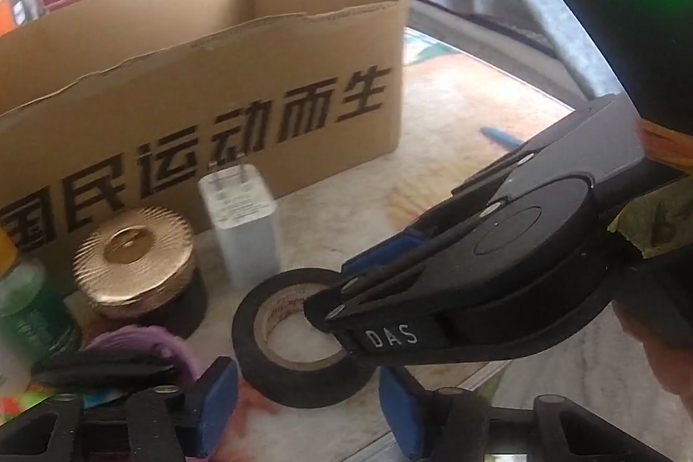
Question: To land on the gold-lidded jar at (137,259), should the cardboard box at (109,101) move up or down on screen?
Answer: down

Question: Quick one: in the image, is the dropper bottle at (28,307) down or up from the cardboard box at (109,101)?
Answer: down

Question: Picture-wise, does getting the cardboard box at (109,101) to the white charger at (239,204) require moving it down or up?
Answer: down

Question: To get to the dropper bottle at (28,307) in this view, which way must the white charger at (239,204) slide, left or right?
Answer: left

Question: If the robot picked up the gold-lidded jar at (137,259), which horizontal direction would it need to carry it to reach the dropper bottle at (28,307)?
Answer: left

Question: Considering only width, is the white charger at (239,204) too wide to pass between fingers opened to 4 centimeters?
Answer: no

